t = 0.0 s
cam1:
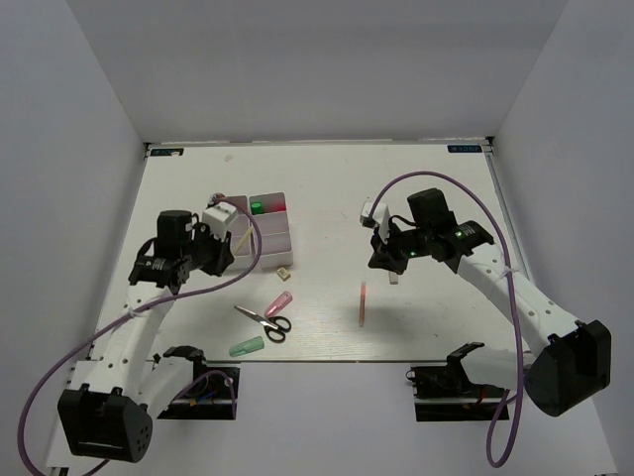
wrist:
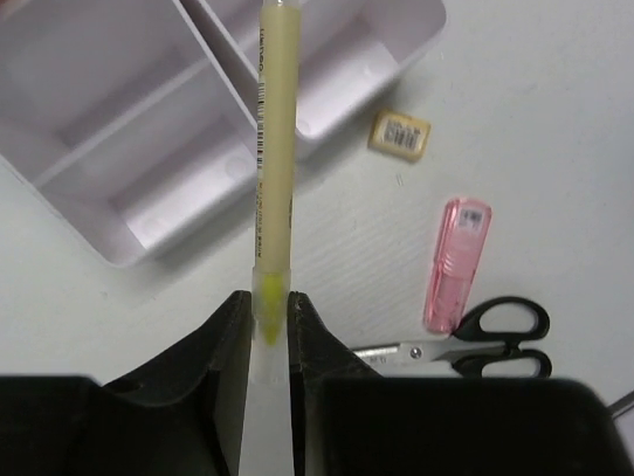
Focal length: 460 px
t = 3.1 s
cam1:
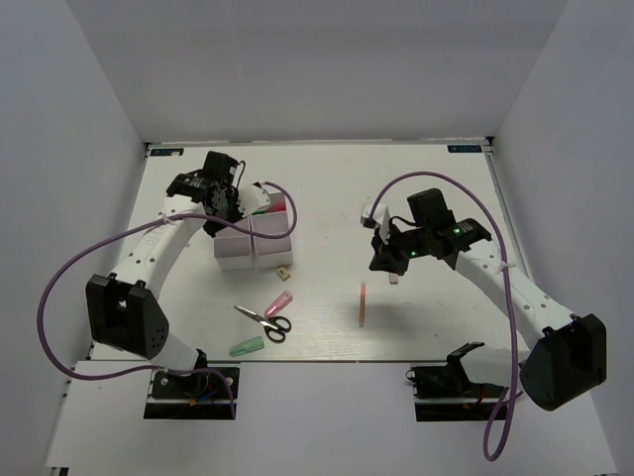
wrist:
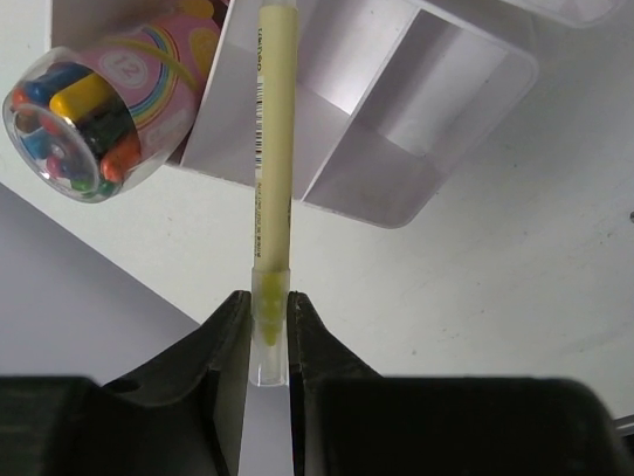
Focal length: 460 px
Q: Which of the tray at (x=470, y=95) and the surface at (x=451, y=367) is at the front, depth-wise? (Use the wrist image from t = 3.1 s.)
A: The tray at (x=470, y=95).
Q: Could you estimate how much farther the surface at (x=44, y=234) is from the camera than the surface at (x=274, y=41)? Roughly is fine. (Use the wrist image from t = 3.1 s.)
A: 35 cm.
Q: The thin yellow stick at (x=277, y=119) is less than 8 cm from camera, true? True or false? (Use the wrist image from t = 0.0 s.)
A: False.
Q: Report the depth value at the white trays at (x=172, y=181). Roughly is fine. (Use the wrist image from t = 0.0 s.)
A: 28 cm.
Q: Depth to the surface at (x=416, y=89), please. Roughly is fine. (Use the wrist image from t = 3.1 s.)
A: 25 cm.
